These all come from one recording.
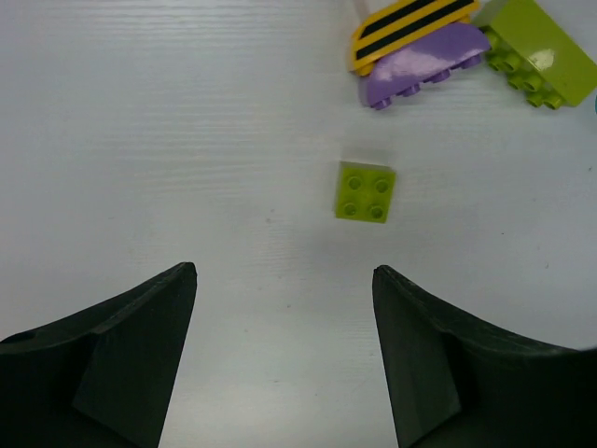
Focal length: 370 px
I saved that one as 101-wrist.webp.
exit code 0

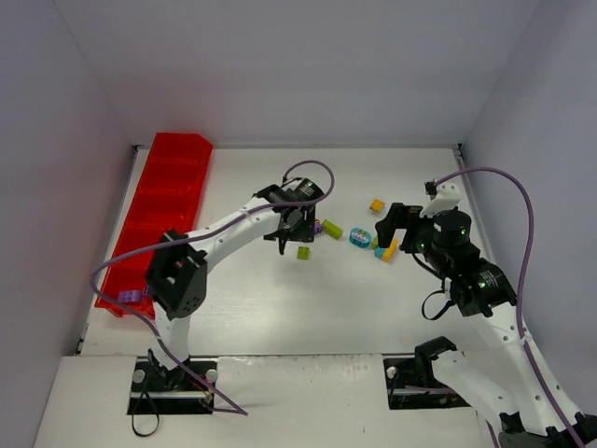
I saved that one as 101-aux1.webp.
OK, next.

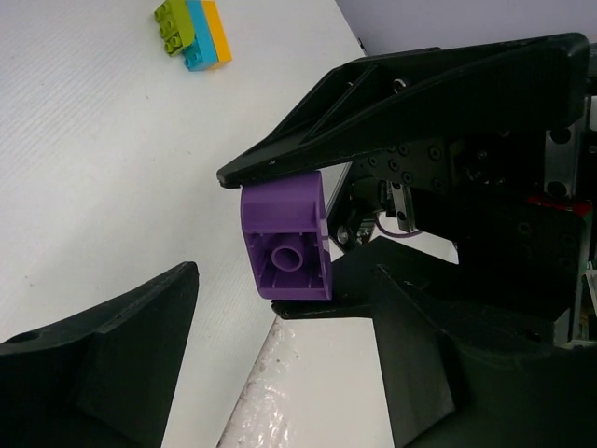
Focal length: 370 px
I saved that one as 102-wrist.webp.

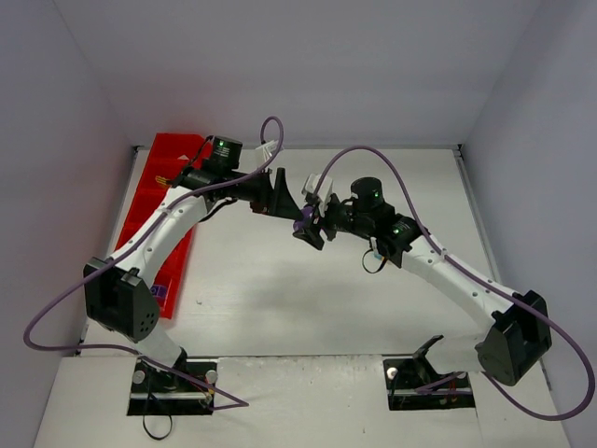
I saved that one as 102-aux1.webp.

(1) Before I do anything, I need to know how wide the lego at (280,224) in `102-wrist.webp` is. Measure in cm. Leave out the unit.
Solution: 3.4
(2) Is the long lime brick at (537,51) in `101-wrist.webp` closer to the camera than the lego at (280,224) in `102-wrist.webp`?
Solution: No.
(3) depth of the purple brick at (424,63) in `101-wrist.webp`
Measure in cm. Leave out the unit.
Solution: 17.6
